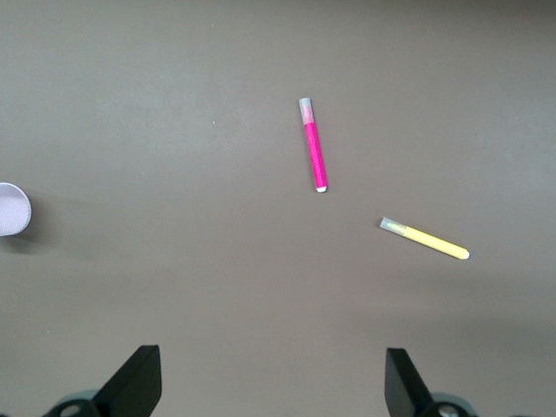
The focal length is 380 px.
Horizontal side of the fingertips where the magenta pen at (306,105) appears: right
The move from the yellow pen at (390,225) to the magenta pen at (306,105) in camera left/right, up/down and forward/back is 4.7 in to the left, 6.7 in up and 0.4 in back.
